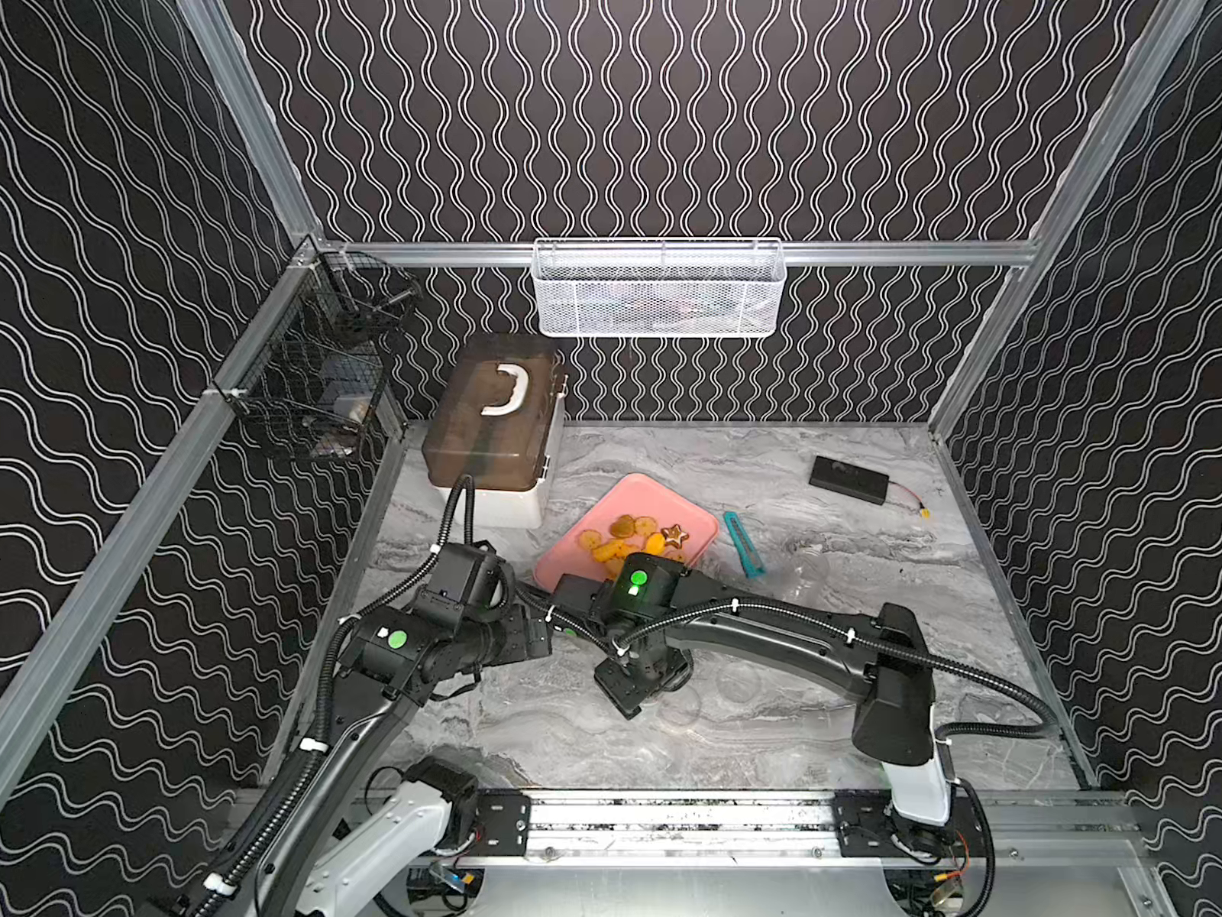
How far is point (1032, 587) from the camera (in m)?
0.98
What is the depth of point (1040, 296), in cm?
95.7
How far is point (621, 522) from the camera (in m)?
1.05
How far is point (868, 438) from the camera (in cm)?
120.4
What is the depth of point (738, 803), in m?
0.79
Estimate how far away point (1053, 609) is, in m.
0.93
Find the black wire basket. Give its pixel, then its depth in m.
(310, 371), 0.956 m
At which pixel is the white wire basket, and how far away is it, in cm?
(635, 281), 60.8 cm
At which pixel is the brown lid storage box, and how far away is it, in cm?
(497, 415), 96.3 cm
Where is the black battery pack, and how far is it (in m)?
(833, 475), 1.120 m
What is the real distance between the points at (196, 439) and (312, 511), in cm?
31.1
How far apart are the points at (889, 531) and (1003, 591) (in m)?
0.23
